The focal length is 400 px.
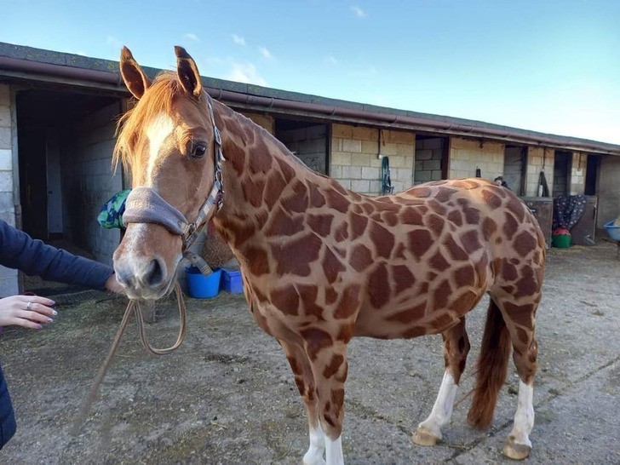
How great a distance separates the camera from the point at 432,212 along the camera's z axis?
197 cm

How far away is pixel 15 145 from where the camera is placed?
4113mm

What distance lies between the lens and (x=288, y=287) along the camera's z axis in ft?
4.99

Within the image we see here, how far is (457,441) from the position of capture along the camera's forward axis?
2.19 meters

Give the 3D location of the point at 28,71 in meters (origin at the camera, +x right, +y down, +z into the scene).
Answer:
(-2.53, -1.44, 3.55)

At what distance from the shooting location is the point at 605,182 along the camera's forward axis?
11852 millimetres

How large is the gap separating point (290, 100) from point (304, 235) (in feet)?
14.2

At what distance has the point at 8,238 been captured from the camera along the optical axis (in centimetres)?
140

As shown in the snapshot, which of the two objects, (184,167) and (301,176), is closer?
(184,167)

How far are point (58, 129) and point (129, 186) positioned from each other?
4525 mm

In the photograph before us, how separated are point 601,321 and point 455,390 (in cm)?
307

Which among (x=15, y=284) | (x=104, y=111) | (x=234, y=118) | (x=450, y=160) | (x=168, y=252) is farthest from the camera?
(x=450, y=160)

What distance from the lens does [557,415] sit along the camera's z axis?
2459mm

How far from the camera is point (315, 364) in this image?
1606 millimetres

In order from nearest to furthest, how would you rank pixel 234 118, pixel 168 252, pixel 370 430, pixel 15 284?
pixel 168 252
pixel 234 118
pixel 370 430
pixel 15 284

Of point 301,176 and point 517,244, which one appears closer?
point 301,176

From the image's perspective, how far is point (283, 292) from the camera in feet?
5.01

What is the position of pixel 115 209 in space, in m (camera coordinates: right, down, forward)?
(-1.87, -0.22, 3.80)

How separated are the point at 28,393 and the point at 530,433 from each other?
3.18 meters

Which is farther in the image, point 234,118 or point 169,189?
point 234,118

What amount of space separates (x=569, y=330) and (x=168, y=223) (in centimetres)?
434

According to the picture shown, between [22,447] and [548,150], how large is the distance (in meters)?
11.3

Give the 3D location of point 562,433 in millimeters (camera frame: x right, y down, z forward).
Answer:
(1447, 1149, 2264)
